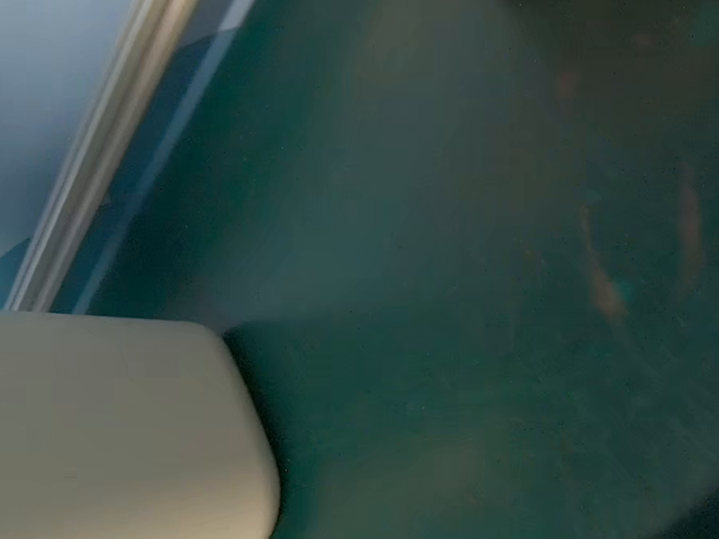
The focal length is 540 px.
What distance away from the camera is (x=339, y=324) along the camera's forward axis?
15.37 inches

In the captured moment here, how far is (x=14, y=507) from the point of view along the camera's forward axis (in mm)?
311

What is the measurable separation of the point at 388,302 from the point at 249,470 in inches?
6.22

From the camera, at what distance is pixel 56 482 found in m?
0.328

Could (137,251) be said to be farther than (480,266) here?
Yes

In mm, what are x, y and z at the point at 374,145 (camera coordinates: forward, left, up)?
(374, -13, 80)

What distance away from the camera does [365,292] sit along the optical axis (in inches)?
14.61

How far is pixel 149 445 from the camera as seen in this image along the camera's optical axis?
1.220ft

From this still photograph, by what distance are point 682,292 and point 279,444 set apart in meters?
0.320

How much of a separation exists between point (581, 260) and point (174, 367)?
1.017 ft

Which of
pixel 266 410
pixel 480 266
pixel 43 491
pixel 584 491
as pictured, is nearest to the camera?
pixel 584 491

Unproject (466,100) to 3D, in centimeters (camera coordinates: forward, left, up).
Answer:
(31.6, -6.6, 9.5)

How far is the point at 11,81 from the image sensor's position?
1.649 feet

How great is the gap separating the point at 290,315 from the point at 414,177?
153mm

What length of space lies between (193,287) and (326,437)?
230 mm

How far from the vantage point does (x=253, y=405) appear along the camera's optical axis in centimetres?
45.1

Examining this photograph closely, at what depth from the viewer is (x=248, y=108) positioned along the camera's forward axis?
499 millimetres

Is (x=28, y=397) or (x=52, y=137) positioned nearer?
(x=28, y=397)

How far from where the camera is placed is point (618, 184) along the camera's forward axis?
0.790ft

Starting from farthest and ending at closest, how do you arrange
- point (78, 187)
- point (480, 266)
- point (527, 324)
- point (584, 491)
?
point (78, 187), point (480, 266), point (527, 324), point (584, 491)

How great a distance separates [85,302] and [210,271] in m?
0.302

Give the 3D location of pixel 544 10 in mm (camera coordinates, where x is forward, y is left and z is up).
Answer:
(279, -101, 132)

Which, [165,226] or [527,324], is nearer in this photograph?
[527,324]
